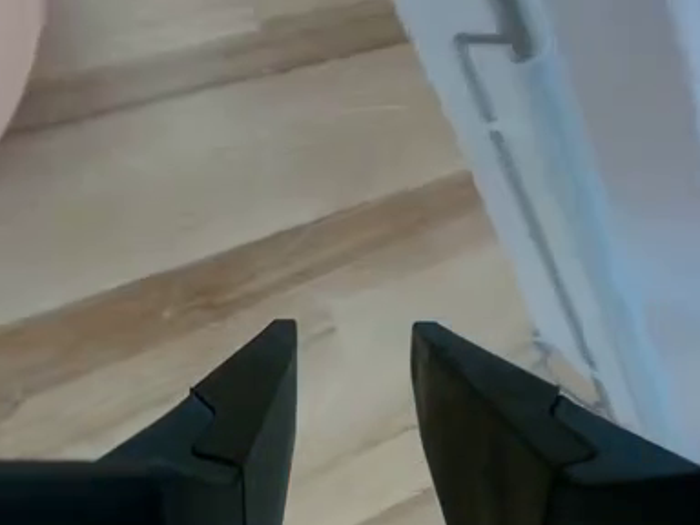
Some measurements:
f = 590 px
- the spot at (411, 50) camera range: 27.8 cm
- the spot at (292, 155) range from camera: 26.5 cm
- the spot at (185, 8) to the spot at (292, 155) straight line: 7.6 cm
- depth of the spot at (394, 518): 35.2 cm
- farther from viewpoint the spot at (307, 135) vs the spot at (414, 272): the spot at (414, 272)
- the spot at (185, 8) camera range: 22.8 cm
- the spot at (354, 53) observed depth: 26.6 cm
